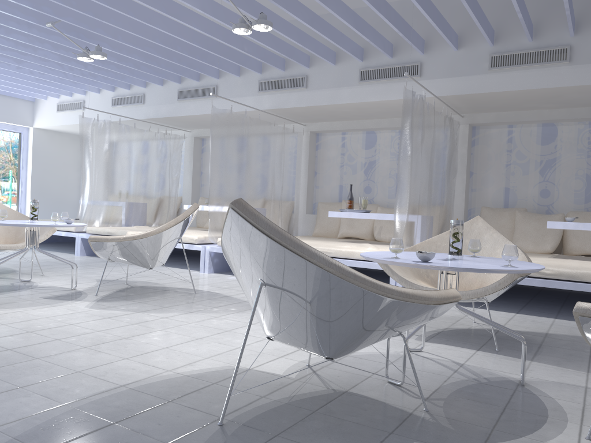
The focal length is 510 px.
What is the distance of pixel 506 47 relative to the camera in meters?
4.99

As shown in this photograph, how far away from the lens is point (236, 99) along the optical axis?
22.0 feet

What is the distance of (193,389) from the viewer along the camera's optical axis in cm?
203

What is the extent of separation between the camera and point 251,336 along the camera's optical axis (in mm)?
2915

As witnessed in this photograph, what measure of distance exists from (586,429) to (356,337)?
0.90 metres

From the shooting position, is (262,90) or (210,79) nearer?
(262,90)

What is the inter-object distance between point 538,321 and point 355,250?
1.63 meters

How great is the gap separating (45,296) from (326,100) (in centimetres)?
371

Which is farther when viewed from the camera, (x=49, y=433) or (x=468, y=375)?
(x=468, y=375)

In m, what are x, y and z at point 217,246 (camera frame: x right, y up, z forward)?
(-0.87, -0.27, 5.74)

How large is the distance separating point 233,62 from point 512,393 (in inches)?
196

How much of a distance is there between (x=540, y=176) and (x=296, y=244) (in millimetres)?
5176

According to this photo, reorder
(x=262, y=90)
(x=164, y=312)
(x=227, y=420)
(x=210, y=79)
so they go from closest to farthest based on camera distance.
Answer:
(x=227, y=420) → (x=164, y=312) → (x=262, y=90) → (x=210, y=79)

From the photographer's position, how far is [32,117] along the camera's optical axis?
906 centimetres

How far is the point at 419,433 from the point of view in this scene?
1.71 metres

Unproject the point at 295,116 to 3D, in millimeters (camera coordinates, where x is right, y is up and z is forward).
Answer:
(4, 1405, 6826)

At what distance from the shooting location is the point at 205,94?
6.98 metres

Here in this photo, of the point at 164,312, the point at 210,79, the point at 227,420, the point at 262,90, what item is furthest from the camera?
the point at 210,79

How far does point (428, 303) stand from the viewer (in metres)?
1.70

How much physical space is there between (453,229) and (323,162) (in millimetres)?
5072

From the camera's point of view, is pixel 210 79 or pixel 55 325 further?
pixel 210 79

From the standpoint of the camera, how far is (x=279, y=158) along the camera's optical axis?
684 centimetres

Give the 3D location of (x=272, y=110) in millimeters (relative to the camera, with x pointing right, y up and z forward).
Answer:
(-297, 1413, 6510)
